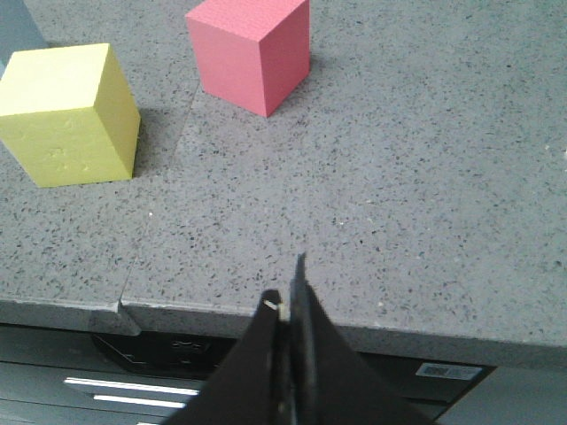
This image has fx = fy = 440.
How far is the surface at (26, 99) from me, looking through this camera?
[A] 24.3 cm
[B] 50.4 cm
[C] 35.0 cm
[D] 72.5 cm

A

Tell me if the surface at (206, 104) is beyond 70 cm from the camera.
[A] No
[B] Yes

A

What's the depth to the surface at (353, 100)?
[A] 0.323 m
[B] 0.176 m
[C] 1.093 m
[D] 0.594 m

A

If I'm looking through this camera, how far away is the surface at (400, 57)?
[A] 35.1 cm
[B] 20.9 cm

A

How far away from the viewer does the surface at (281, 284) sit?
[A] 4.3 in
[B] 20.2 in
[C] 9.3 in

C

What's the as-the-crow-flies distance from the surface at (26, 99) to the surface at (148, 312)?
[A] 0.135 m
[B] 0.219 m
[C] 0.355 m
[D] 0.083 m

A

